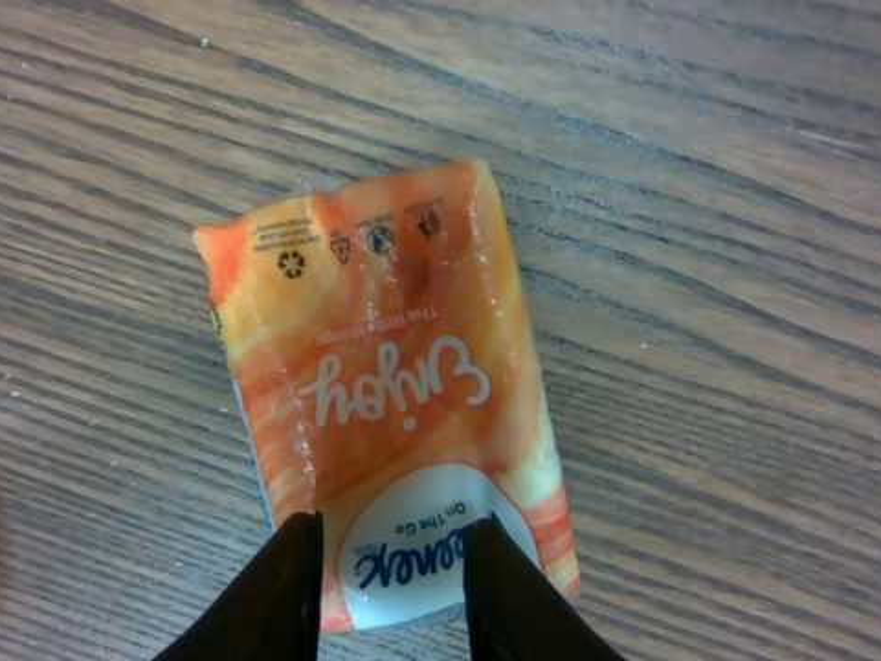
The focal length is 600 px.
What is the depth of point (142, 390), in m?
0.128
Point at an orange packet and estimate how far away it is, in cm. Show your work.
Position in the image: (369, 309)
Opposite edges: (341, 192), (440, 610)
Size in the image = √((440 − 341)² + (610 − 192)²) = 430 px
Physical size ≈ 6.7 cm
Depth = focal length × physical size / size in the image = 600 × 6.7 / 430 = 9.3 cm
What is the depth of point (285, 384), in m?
0.091
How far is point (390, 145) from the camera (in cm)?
11.9
